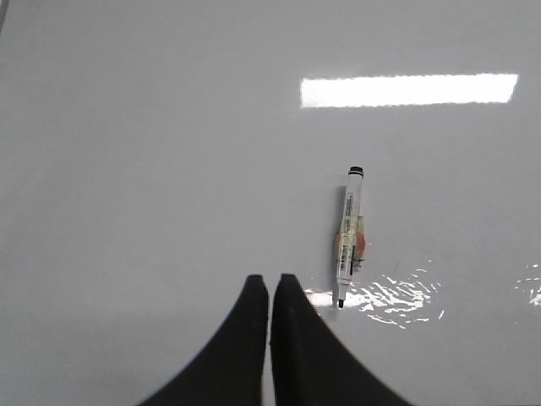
Weighing the point at (8, 367) against the point at (314, 73) for camera distance, the nearer is the point at (8, 367).
Weighing the point at (328, 266) against the point at (185, 46) for camera distance, the nearer is the point at (328, 266).
In camera coordinates, the marker at (349, 233) has a depth of 401 mm.
The segment joining the marker at (349, 233) and the point at (8, 367) has a length of 338 mm.
Seen from the camera, the point at (285, 159) lies at a depth of 450 mm.
The estimated depth of the point at (138, 135) from the camera is 454 mm.
